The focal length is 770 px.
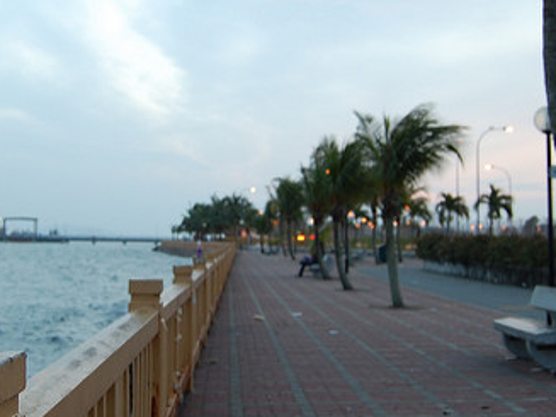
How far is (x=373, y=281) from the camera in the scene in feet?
100

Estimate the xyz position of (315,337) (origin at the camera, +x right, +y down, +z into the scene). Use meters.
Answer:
(0.59, 2.12, 13.03)

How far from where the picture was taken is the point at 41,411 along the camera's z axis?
2.13m

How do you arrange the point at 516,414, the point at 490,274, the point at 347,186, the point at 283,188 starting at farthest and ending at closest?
the point at 283,188 > the point at 490,274 > the point at 347,186 > the point at 516,414

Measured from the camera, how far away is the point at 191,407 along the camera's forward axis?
25.6 ft

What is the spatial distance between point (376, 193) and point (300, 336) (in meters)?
7.21

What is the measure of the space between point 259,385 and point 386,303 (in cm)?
1148

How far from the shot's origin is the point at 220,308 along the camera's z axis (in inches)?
723

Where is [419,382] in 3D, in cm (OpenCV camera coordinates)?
(158, 196, 913)

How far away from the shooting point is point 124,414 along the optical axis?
12.7ft

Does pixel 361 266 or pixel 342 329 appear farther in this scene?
pixel 361 266

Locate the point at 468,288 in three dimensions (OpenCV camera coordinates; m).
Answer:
(6.24, 2.62, 26.62)

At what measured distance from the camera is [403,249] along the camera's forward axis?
67.1m

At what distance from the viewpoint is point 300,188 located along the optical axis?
3606 centimetres

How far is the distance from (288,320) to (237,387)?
6900 millimetres

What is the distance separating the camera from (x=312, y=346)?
12.1m

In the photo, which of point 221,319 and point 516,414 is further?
point 221,319

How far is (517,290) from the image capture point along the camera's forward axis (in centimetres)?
2608

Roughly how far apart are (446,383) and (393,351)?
242cm

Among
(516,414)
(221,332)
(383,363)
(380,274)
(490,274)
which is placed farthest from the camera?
(380,274)

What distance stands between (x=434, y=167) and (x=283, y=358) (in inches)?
326

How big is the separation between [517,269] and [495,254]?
6.73ft

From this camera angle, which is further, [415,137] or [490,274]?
[490,274]
